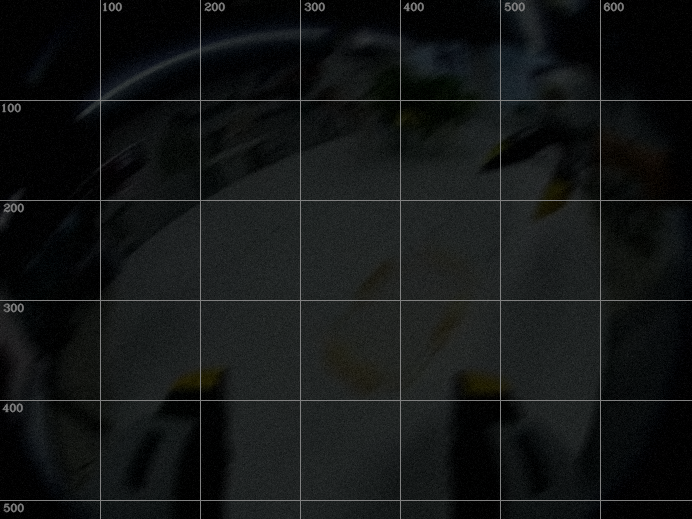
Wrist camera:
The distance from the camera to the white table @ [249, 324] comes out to 27.9 centimetres.
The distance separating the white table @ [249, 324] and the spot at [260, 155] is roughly 293.6 centimetres.
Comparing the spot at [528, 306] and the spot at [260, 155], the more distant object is the spot at [260, 155].
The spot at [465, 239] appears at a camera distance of 32.0 centimetres.
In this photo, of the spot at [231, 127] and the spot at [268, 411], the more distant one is the spot at [231, 127].
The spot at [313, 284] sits 31.1 centimetres from the camera.
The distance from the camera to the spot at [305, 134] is 237.5 centimetres.
